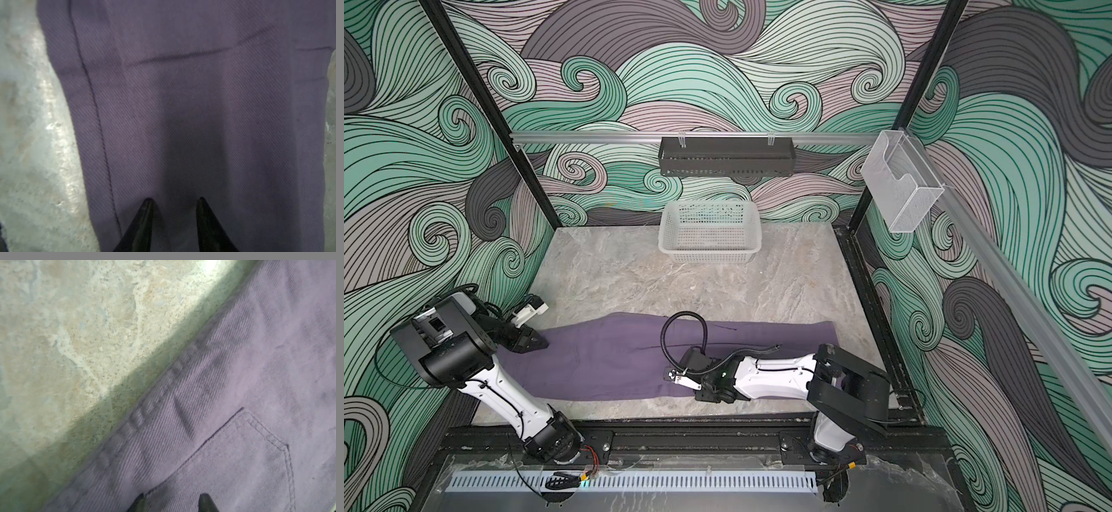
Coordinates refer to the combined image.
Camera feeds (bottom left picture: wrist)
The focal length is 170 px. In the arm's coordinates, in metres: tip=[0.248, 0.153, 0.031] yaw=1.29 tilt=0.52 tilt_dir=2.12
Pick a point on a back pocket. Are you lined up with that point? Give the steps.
Back pocket: pixel (247, 459)
Going straight down, the gripper lands at: (168, 490)
Error right in the picture ≈ 0.065 m
Error up in the picture ≈ 0.007 m
Picture right, in the arm's axes = (cos(yaw), sin(yaw)) = (cos(1.29), sin(1.29)) = (0.277, 0.961)
Picture up, in the arm's axes = (-sin(yaw), cos(yaw)) = (-0.961, 0.277)
Move = error right · picture right + error up · picture up = 0.065 · (0.277, 0.961) + 0.007 · (-0.961, 0.277) = (0.011, 0.064) m
Target = tip + move = (0.248, 0.153) + (0.011, 0.064) = (0.259, 0.217) m
Length of the move = √(0.011² + 0.064²) = 0.065 m
Lined up (within 0.02 m)? 0.065 ≥ 0.02, so no
